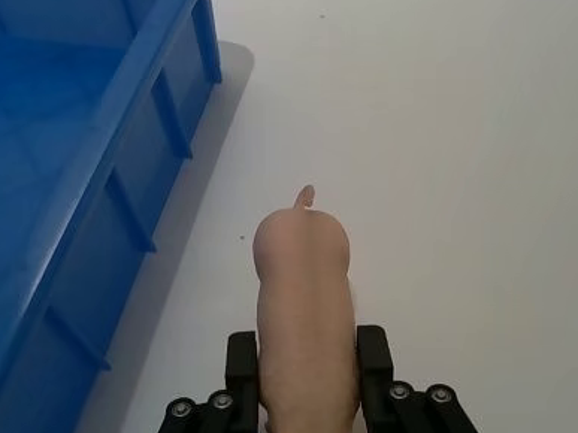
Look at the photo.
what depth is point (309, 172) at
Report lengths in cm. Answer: Estimated at 25.0 cm.
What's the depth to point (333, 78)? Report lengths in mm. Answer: Somewhere near 280 mm.
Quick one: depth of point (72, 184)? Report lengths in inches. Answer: Its depth is about 6.2 in.
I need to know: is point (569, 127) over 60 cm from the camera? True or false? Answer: False.
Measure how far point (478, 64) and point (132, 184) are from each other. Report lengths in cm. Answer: Looks like 17.8 cm.
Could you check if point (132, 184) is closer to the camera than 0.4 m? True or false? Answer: True.
